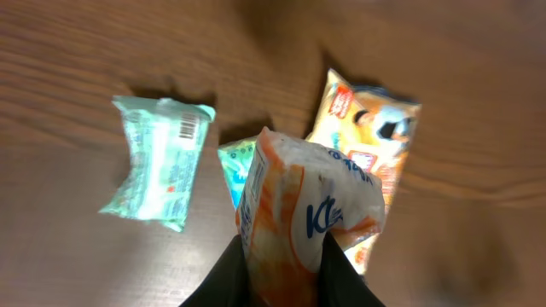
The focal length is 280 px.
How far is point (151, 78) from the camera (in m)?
0.257
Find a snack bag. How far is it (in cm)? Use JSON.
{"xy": [364, 123], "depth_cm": 26.5}
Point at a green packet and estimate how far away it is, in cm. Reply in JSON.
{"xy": [165, 124], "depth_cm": 23.4}
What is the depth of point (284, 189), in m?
0.078
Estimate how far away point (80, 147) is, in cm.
25.2
